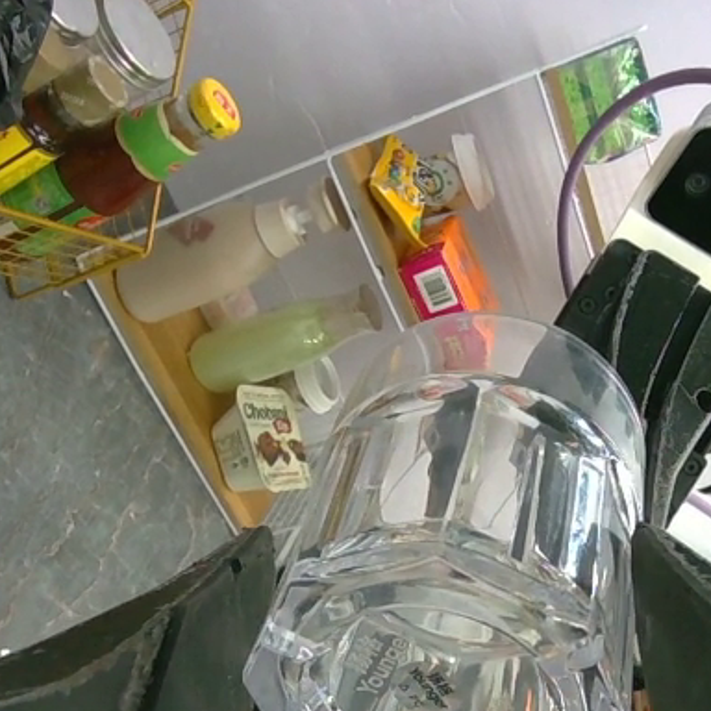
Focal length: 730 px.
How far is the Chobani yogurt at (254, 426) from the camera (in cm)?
69.7
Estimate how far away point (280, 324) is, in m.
0.68
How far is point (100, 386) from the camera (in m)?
0.59
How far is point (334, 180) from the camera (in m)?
0.56
